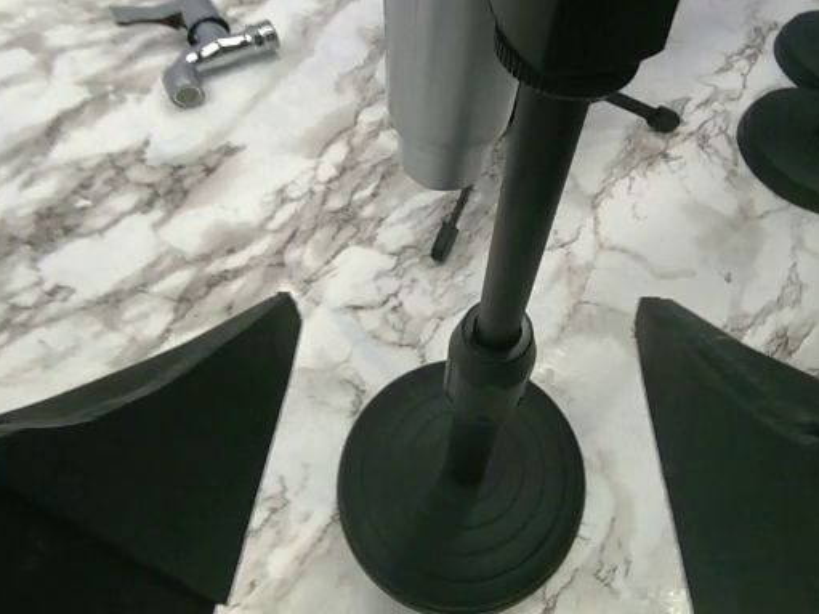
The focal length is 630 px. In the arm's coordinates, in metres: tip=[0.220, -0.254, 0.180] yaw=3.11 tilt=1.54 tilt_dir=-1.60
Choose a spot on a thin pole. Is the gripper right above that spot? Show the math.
Thin pole: pixel (523, 230)
Spot straight below the gripper: (471, 316)
Offset right in the picture ≈ 0.008 m
Offset up in the picture ≈ 0.002 m
Picture right, in the arm's axes = (cos(yaw), sin(yaw)) = (cos(3.11), sin(3.11)) = (-1.000, 0.032)
Picture up, in the arm's axes = (-sin(yaw), cos(yaw)) = (-0.032, -1.000)
Move = offset right * picture right + offset up * picture up = 0.008 * (-1.000, 0.032) + 0.002 * (-0.032, -1.000) = (-0.008, -0.002) m
Target = tip + move = (0.220, -0.254) + (-0.008, -0.002) = (0.212, -0.256) m
Distance to move = sqrt((-0.008)^2 + (-0.002)^2) = 0.008 m
Lined up (within 0.02 m)? 0.008 < 0.02, so yes
